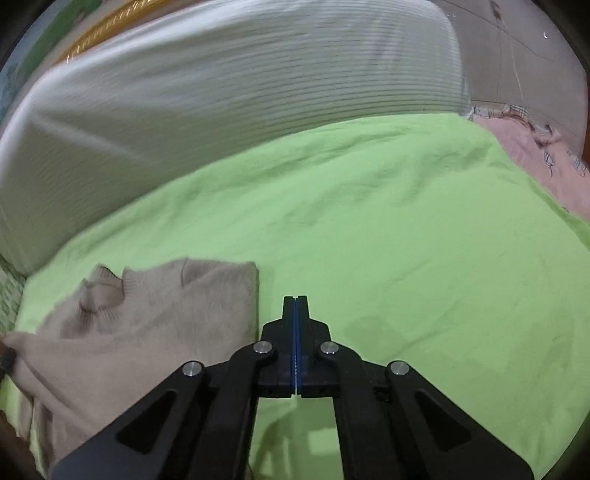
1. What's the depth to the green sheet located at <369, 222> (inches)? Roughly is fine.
8
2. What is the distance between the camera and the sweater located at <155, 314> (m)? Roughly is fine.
0.17
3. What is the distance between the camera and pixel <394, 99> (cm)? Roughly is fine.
28
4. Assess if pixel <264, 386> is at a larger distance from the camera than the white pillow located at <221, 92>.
No
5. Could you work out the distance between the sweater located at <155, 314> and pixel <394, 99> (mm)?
428
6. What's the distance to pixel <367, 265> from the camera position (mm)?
167
